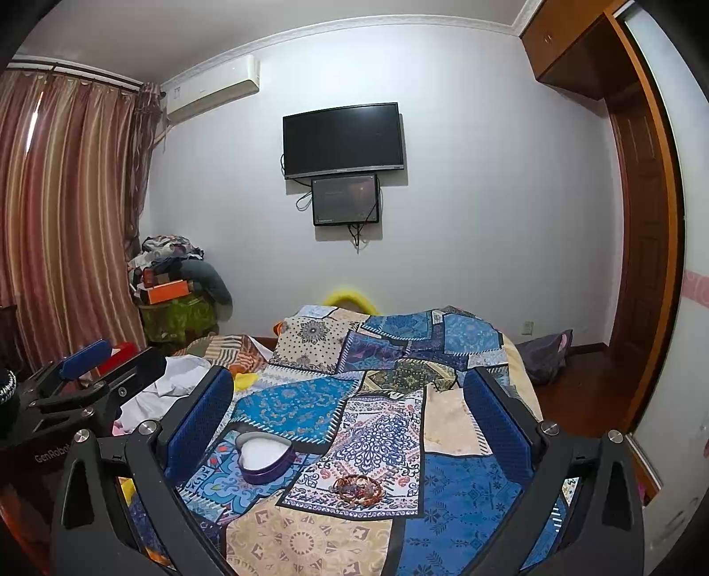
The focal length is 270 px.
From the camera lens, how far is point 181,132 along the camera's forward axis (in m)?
1.67

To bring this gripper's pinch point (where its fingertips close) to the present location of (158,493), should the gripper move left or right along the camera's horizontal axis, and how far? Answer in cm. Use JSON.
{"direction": "left", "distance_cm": 4.6}

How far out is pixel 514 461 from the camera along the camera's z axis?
64mm

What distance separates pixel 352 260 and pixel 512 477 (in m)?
1.64

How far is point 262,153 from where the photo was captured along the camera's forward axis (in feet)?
5.29

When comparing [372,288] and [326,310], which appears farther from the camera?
[372,288]

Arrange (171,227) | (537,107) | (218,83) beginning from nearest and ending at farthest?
(537,107) < (218,83) < (171,227)

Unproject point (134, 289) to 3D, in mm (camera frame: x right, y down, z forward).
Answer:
(-1455, -21, 1487)

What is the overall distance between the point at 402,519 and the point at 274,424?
0.33 m

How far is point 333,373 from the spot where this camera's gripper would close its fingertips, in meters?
0.68

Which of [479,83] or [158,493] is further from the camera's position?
[479,83]

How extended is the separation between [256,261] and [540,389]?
6.674ft

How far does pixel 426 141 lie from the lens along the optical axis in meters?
1.42

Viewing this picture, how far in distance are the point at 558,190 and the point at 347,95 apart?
1507 millimetres

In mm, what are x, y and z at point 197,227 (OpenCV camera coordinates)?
(-1121, -497, 1821)

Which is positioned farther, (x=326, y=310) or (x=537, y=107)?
(x=537, y=107)

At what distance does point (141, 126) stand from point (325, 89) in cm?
158.5

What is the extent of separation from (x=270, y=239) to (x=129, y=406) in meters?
1.34

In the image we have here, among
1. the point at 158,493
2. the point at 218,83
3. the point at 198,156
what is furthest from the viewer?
the point at 198,156

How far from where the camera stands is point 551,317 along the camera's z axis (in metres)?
1.51

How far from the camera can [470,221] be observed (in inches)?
58.48

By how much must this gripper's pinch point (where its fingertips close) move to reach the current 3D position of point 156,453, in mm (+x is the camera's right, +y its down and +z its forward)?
(-59, 12, -71)

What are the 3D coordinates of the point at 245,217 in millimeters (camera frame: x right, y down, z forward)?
(-681, -518, 1740)

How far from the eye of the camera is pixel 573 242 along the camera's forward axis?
135.3 centimetres

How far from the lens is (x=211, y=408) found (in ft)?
0.29

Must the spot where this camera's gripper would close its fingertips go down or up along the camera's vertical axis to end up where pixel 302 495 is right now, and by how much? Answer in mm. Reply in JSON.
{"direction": "down", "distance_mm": 222}

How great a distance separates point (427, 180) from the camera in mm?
1478
